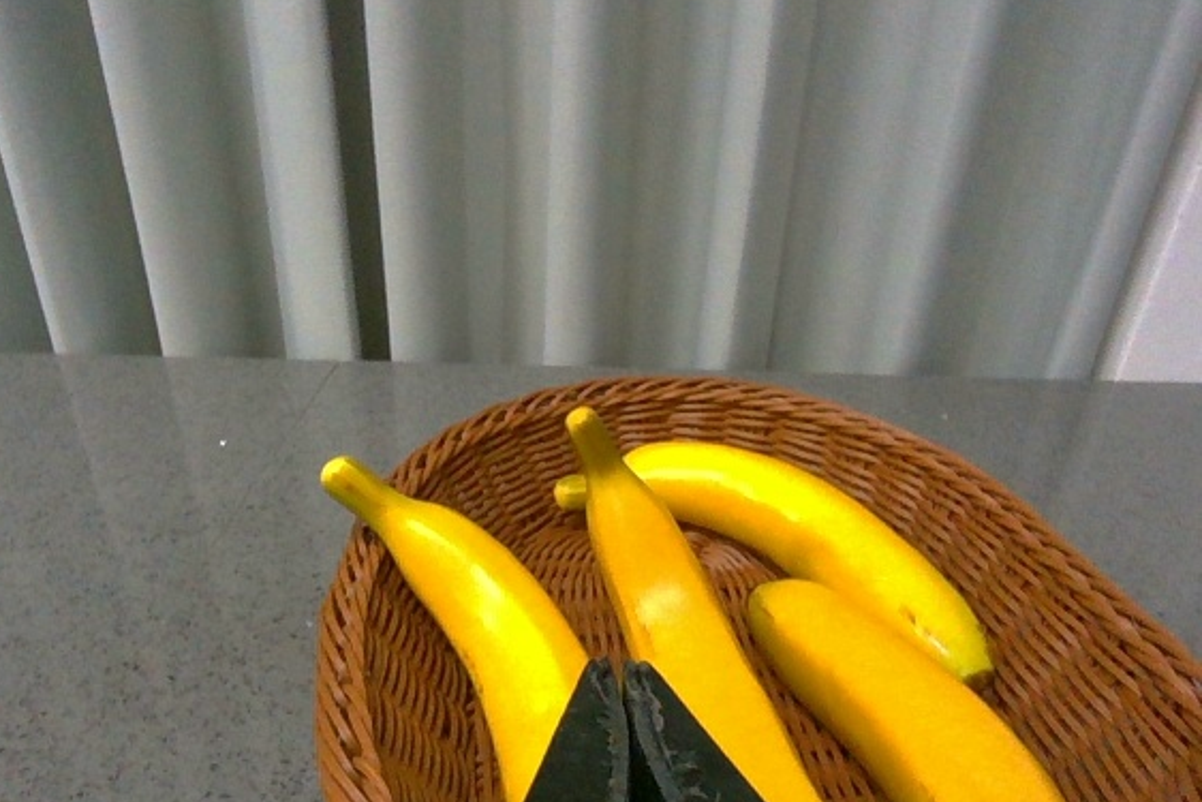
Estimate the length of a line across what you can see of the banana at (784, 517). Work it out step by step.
Actual size ~ 16.0 cm
Edge pixels: (650, 443), (981, 628)
Size in pixels = sqrt((981 - 650)**2 + (628 - 443)**2) = 379 px
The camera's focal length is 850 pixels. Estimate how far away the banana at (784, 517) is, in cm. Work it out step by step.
Distance from the camera = focal length * actual size / size in pixels = 850 * 16.0 / 379 = 35.9 cm
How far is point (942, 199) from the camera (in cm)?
56.2
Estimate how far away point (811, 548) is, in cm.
34.2
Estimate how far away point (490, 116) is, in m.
0.570
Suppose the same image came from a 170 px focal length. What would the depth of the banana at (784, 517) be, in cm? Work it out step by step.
Distance from the camera = focal length * actual size / size in pixels = 170 * 16.0 / 379 = 7.2 cm
